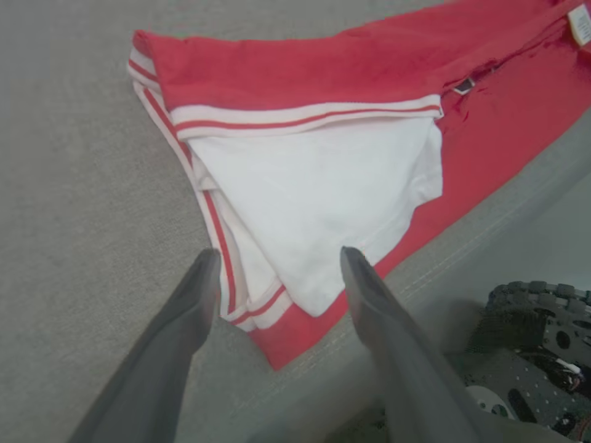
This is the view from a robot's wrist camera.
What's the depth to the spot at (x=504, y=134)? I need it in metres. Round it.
0.24 m.
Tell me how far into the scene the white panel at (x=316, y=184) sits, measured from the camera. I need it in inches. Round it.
7 in.
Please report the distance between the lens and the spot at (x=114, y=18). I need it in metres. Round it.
0.20 m.
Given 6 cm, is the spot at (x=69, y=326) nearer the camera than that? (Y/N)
N.
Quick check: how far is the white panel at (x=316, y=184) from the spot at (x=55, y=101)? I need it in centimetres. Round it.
16 cm.
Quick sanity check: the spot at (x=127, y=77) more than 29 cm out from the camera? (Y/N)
N.
